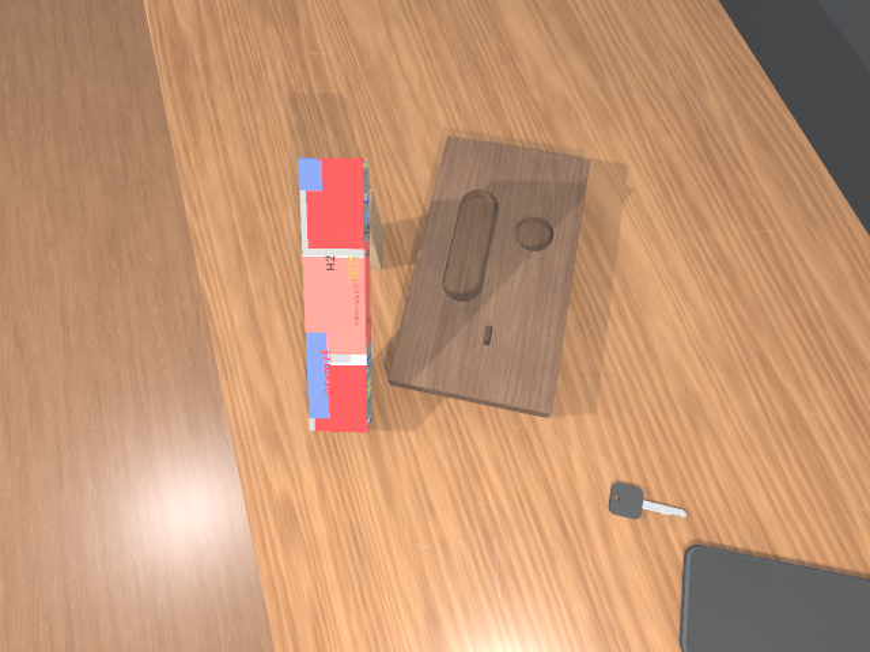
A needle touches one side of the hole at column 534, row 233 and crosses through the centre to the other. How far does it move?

~3.1 cm.

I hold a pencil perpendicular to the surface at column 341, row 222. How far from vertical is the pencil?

~30 deg.

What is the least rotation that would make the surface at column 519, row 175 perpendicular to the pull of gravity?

~0 deg.

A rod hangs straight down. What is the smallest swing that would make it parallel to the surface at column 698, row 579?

~90 deg.

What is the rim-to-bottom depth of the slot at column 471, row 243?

~1.3 cm.

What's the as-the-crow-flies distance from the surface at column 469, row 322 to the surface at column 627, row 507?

~17.4 cm.

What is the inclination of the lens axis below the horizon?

~72 deg.

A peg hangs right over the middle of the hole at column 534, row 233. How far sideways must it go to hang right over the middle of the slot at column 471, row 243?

~5.1 cm.

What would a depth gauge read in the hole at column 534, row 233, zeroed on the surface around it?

~0.9 cm.

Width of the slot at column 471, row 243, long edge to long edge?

~3.2 cm.

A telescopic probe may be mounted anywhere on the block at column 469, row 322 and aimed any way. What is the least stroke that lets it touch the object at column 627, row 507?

~6.6 cm.

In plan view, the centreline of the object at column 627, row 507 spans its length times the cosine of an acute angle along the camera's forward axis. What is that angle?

~72 deg.

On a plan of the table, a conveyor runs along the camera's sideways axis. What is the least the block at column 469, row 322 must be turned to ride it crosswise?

~17 deg.

